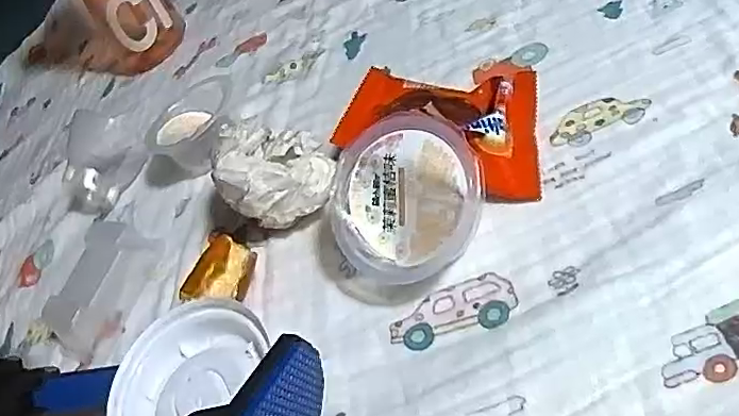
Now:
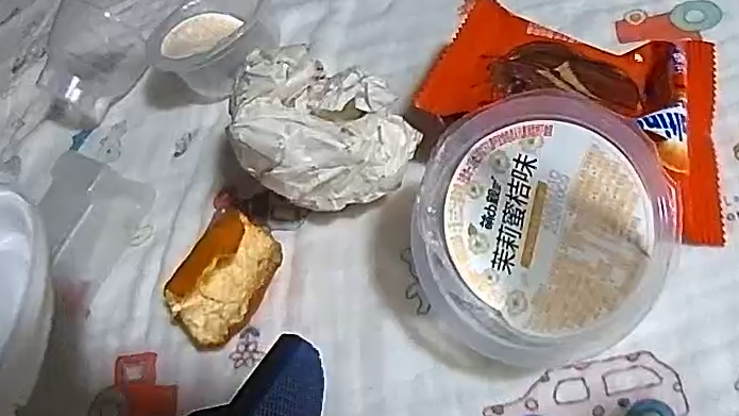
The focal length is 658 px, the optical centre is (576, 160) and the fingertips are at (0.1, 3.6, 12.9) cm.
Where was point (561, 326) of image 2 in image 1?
[424, 255]
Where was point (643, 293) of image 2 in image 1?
[465, 223]
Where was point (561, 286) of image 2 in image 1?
[423, 232]
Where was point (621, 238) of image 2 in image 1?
[449, 191]
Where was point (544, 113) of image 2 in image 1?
[399, 126]
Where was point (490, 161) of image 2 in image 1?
[371, 162]
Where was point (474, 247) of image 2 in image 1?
[370, 219]
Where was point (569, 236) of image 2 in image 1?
[421, 198]
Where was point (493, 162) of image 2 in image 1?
[373, 162]
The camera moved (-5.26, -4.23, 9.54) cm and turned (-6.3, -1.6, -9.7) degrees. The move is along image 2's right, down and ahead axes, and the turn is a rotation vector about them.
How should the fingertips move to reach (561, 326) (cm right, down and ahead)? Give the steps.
Same point in image 1: (424, 255)
Lens distortion: small
Corrected for the turn = (424, 255) rotated by (6.3, 1.6, 9.7) degrees = (437, 157)
Shift in y = 157 - 326 = -169 px
Pixels from centre = 157 - 160 = -3 px
Depth = (focal length * move down - pixels from centre * move ahead) / shift = (658 * (-4.23) - (-3) * 9.54) / (-169) = (-2783.34 - (-28.62)) / (-169) = -2754.72 / (-169) = 16.3 cm
Right of the camera = (x - centre x) * depth / focal length = (561 - 576) * 16.3 / 658 = -0.4 cm
Down from the camera = (y - centre y) * depth / focal length = (326 - 160) * 16.3 / 658 = 4.1 cm
Offset = (right, down, depth) - fingertips = (-0.4, 4.1, 16.3) - (0.1, 3.6, 12.9) = (-0.5, 0.5, 3.4) cm
Between the fingers? no
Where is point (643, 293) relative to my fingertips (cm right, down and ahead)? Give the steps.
Same point in image 1: (465, 223)
Lens distortion: small
Corrected for the turn = (465, 223) rotated by (6.3, 1.6, 9.7) degrees = (481, 133)
Shift in x = 481 - 643 = -162 px
Pixels from centre = 481 - 576 = -95 px
Depth = (focal length * move right - pixels from centre * move ahead) / shift = (658 * (-5.26) - (-95) * 9.54) / (-162) = (-3461.08 - (-906.3)) / (-162) = -2554.78 / (-162) = 15.8 cm
Right of the camera = (x - centre x) * depth / focal length = (643 - 576) * 15.8 / 658 = 1.6 cm
Down from the camera = (y - centre y) * depth / focal length = (293 - 160) * 15.8 / 658 = 3.2 cm
Offset = (right, down, depth) - fingertips = (1.6, 3.2, 15.8) - (0.1, 3.6, 12.9) = (1.5, -0.4, 2.9) cm
Between the fingers? no
